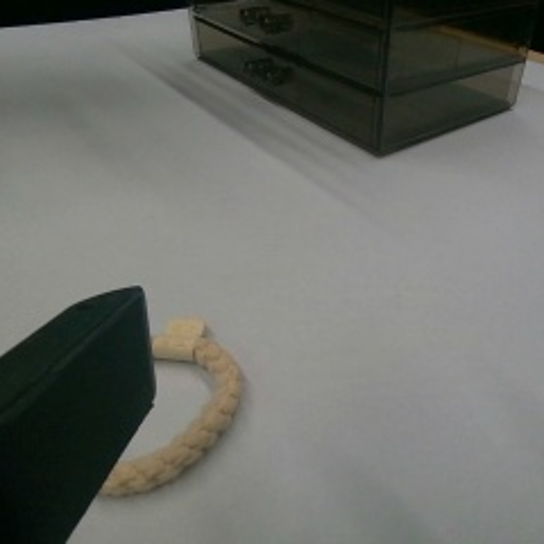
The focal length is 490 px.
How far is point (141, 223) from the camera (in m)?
0.231
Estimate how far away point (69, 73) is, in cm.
39.0
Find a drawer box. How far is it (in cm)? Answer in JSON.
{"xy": [375, 66], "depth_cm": 26.1}
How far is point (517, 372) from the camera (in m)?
0.167
